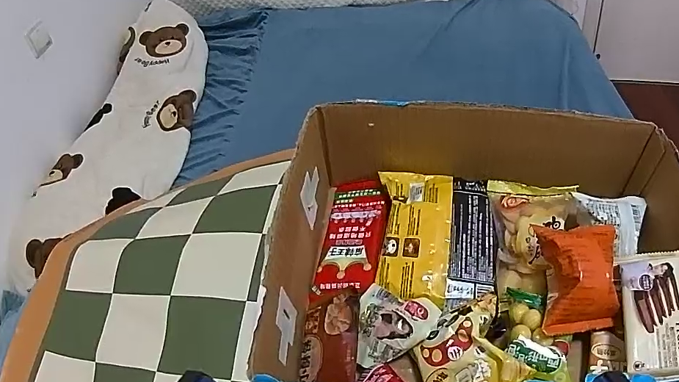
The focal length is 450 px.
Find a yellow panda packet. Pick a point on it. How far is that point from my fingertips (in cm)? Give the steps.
Where the fingertips would meet: pixel (400, 360), depth ≈ 13.1 cm
Yellow panda packet: pixel (416, 245), depth ≈ 38.3 cm
Ahead = object depth - fingertip depth = 38.3 - 13.1 = 25.2 cm
Right of the fingertips ≈ 1.4 cm
Down from the fingertips ≈ -3.2 cm
Total distance = √(ahead² + right² + down²) = √(25.2² + 1.4² + (-3.2)²) = 25.4 cm
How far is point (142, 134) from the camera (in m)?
1.048
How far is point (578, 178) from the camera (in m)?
0.441
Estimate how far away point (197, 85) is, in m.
1.214
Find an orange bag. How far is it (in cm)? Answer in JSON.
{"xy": [583, 299], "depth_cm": 32.8}
